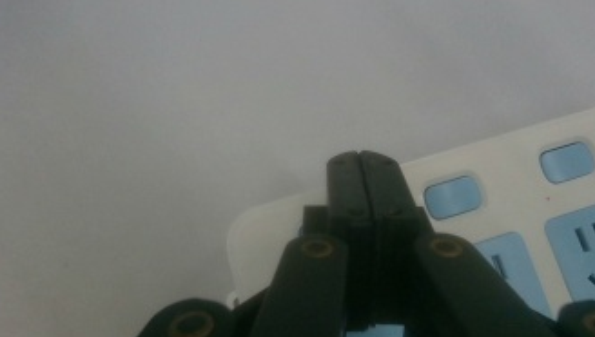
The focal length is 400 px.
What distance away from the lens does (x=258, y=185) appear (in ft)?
0.528

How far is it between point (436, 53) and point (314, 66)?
0.054 m

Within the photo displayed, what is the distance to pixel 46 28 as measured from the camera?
0.176 meters

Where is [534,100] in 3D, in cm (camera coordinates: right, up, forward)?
(10.4, 3.0, 16.5)

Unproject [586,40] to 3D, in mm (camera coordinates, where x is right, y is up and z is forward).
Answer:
(133, 59, 169)

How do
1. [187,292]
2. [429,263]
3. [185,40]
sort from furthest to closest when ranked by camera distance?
[185,40], [187,292], [429,263]

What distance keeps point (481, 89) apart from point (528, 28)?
39mm

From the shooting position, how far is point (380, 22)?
173mm

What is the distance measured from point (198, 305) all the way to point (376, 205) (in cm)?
4.0

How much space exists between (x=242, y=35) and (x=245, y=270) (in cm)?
10.3

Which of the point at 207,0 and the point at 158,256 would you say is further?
the point at 207,0

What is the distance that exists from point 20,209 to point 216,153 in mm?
79

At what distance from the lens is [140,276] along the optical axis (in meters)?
0.155

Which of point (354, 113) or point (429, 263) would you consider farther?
point (354, 113)

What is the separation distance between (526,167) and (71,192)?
0.171 m

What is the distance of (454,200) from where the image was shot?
0.416 feet

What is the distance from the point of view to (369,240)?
0.080 metres

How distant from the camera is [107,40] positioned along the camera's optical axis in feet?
0.573

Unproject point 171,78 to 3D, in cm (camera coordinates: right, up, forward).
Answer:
(-5.3, 3.8, 17.1)

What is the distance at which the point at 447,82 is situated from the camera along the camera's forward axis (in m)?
0.167

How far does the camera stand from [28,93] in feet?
0.561

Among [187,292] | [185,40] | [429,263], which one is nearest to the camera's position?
[429,263]
